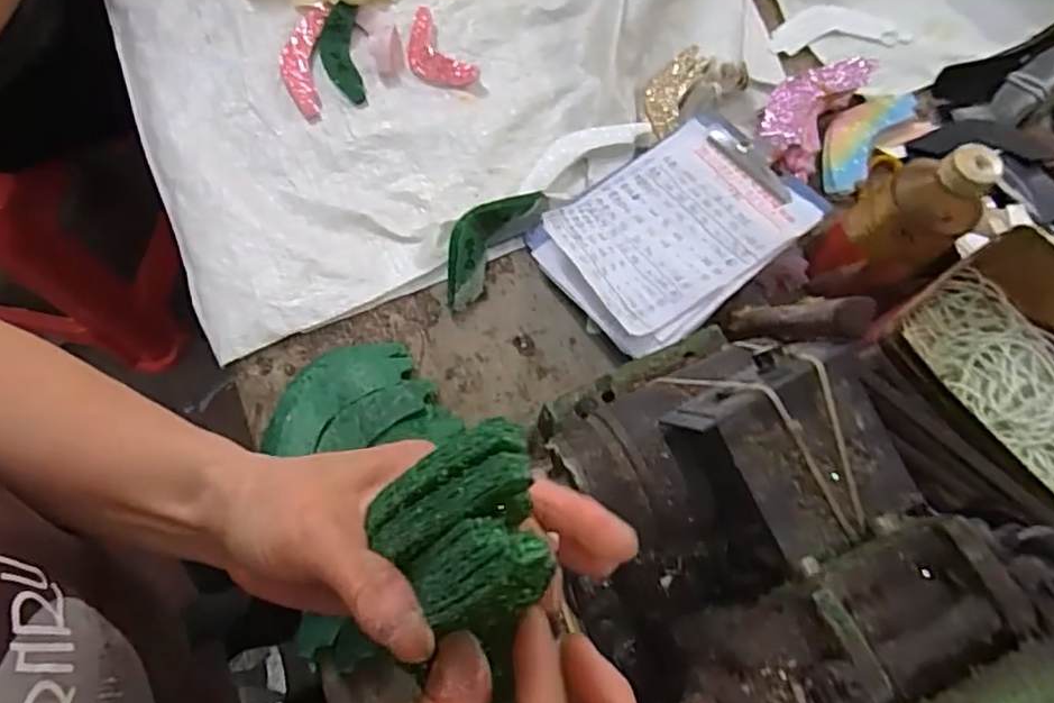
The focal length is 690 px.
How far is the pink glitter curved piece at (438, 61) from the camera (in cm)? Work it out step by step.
Edge pixels: (415, 11), (476, 84)
Real span ~ 9.6 cm
Span in pixels = sqrt((476 - 415)**2 + (84 - 11)**2) = 95 px
Depth = focal length * real span / span in pixels = 690 * 9.6 / 95 = 69.7 cm
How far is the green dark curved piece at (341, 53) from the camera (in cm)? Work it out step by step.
Edge pixels: (342, 1), (351, 104)
Real span ~ 10.6 cm
Span in pixels = sqrt((351 - 342)**2 + (104 - 1)**2) = 103 px
Depth = focal length * real span / span in pixels = 690 * 10.6 / 103 = 71.0 cm
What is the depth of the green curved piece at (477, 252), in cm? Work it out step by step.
Edge pixels: (532, 191), (451, 310)
Real span ~ 12.7 cm
Span in pixels = sqrt((532 - 451)**2 + (310 - 191)**2) = 144 px
Depth = focal length * real span / span in pixels = 690 * 12.7 / 144 = 60.9 cm
